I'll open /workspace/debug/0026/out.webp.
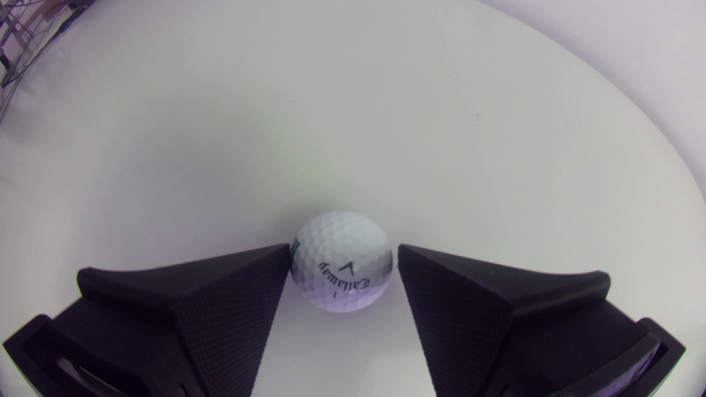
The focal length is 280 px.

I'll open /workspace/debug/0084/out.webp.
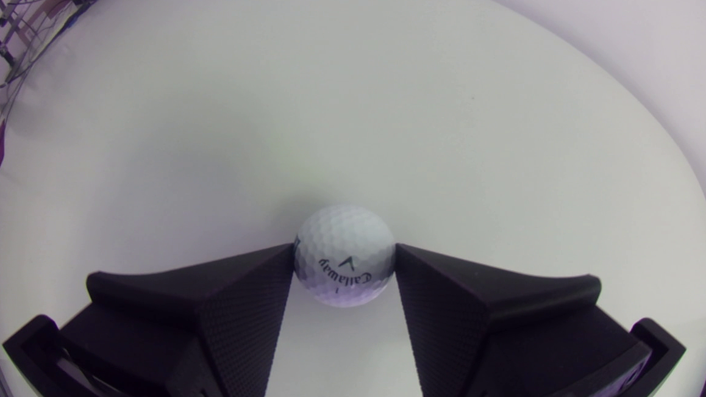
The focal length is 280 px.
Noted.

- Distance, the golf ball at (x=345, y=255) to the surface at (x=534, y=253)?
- About 4.7 inches
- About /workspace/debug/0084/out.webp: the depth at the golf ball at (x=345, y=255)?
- About 4.8 inches
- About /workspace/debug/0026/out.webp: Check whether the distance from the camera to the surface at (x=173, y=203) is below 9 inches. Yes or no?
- Yes
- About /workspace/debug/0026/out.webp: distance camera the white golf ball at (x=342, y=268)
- About 4.6 inches
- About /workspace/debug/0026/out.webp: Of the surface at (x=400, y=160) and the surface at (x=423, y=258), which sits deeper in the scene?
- The surface at (x=400, y=160)
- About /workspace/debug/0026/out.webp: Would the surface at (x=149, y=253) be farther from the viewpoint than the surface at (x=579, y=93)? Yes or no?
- No
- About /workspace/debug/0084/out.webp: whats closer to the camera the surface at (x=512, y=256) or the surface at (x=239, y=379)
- The surface at (x=239, y=379)
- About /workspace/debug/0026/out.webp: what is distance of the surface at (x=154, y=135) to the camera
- About 6.4 inches
